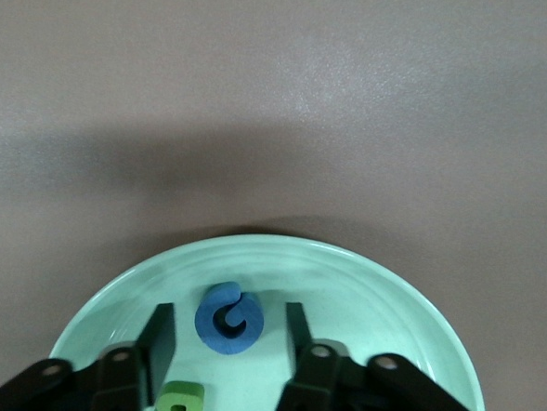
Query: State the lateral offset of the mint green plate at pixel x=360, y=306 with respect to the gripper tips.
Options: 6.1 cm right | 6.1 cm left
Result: 6.1 cm right
